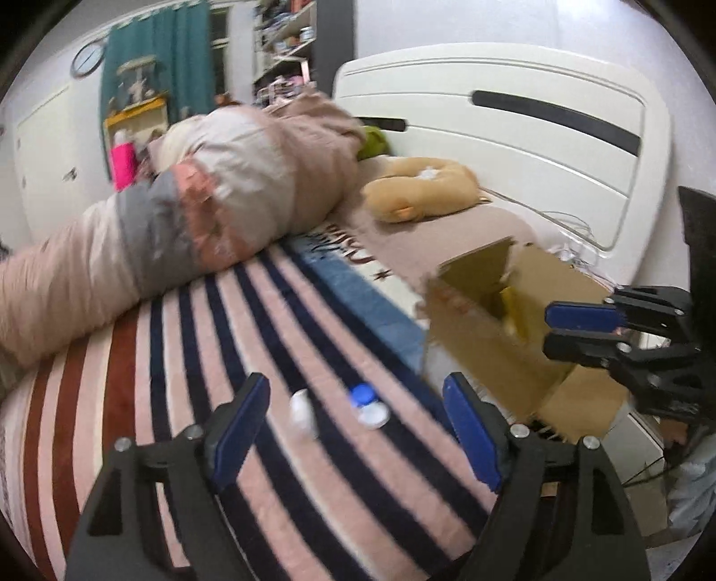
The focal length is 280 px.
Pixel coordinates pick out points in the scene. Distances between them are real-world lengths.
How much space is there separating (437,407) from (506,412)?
12.0 centimetres

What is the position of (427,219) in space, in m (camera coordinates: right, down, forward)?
(0.150, -0.177, 0.556)

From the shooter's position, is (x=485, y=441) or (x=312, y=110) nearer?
(x=485, y=441)

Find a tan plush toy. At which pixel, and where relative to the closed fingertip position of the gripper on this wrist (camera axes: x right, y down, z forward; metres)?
(421, 192), offset (0.134, -0.264, 0.400)

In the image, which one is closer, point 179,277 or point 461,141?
point 179,277

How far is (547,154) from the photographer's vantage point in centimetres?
50.9

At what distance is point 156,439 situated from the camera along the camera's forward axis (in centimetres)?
25.7

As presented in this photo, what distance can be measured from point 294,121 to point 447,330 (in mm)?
593

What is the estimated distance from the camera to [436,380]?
316 mm

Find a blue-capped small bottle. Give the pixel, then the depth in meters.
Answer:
[368,405], 0.311 meters

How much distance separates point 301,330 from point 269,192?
0.297m

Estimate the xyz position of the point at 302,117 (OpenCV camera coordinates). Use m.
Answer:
(-0.135, -0.456, 0.556)

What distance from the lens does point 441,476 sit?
0.801ft

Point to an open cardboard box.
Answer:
(506,322)

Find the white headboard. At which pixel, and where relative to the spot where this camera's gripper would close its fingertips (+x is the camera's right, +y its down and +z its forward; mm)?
[515, 134], offset (440, -502, 433)

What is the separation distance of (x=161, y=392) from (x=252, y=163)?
443 millimetres

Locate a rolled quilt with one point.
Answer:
[179, 215]

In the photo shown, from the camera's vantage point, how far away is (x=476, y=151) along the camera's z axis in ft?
2.267

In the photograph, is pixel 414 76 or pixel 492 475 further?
pixel 414 76

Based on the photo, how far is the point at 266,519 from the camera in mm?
205

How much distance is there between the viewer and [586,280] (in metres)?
0.245

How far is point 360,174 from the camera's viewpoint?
0.764m
